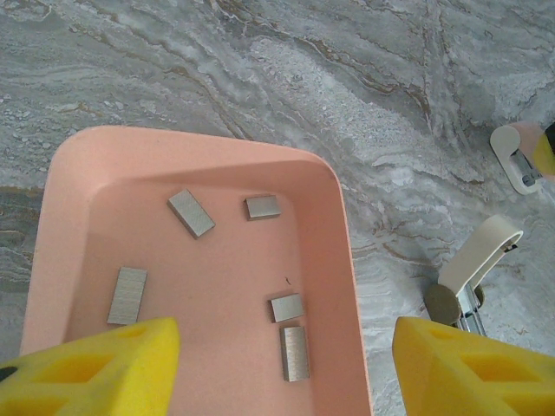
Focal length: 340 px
Input: From where the camera stands, is the surface at (292,146) or the tray at (340,209) closer?
Output: The tray at (340,209).
Input: Where along the depth axis is the surface at (247,183), counting from the camera, in cm?
Output: Approx. 20 cm.
Input: The surface at (258,401) is how far from the camera, in cm?
Output: Approx. 17 cm.
